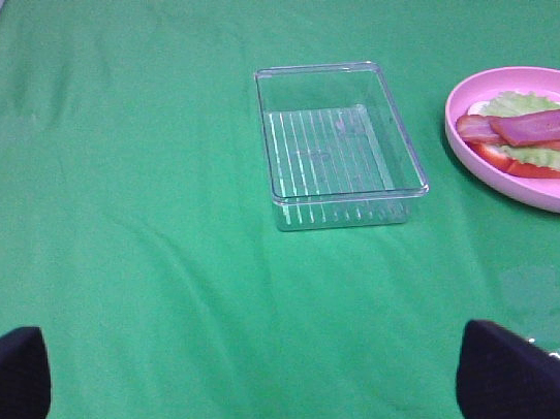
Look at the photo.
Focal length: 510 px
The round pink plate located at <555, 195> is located 42.4cm from the end effector's fingertips.
